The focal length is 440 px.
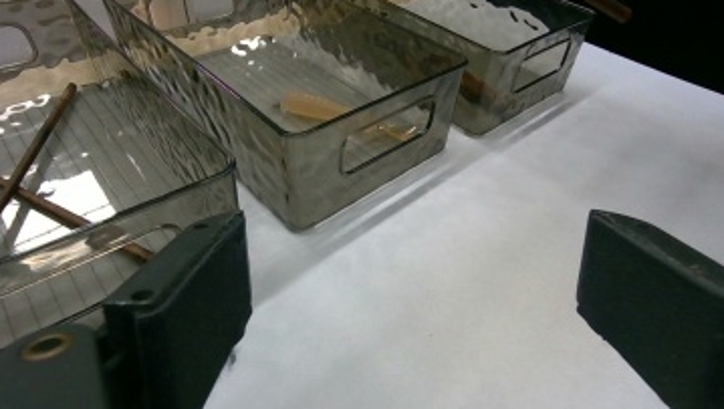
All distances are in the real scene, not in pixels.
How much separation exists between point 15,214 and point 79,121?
10.1 cm

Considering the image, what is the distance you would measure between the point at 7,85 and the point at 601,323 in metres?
0.433

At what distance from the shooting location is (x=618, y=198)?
0.319 metres

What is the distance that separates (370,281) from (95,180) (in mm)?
197

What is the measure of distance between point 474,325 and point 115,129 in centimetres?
29.5

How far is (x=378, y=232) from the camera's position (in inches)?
11.11

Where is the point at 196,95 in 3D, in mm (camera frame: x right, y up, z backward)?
(-110, 73, -296)

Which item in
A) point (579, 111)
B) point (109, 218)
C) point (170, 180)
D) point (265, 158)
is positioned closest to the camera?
point (109, 218)

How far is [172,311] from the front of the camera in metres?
0.066

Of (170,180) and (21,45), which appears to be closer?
(170,180)

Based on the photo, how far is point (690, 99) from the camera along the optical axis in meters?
0.439

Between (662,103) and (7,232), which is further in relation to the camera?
(662,103)

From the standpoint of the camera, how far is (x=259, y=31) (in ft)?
1.519

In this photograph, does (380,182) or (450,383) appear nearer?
(450,383)

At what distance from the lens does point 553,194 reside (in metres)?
0.318

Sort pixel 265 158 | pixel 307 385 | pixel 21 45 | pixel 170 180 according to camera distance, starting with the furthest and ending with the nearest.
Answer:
pixel 21 45
pixel 170 180
pixel 265 158
pixel 307 385

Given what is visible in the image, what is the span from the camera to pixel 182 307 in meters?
0.069

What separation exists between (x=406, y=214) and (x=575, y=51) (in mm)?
245

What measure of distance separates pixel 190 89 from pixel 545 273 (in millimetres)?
260

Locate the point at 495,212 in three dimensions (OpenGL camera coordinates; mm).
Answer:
(93, -6, -301)

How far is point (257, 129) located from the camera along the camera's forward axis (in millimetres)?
246

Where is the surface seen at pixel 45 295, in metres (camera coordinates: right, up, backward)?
(-0.165, -0.047, -0.234)

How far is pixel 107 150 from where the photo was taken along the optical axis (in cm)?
32.2
